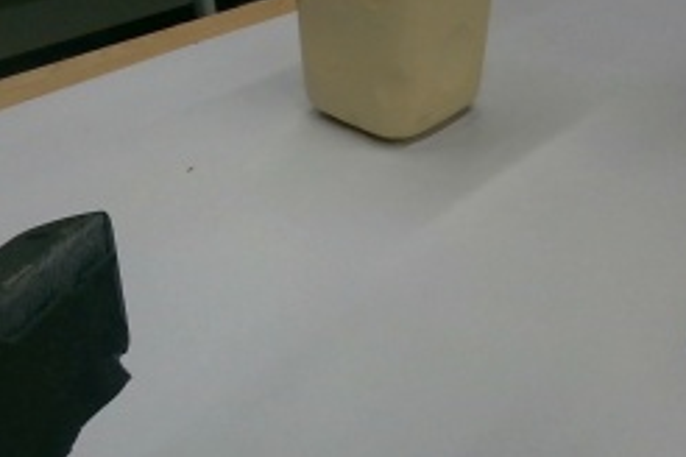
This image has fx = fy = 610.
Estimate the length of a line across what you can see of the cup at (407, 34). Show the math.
True size ≈ 9.9 cm
Edge pixels: (299, 34), (486, 34)
Size in the image = 486 − 299 = 187 px
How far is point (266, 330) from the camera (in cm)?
22.7
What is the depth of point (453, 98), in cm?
33.1
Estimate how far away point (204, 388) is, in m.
0.21
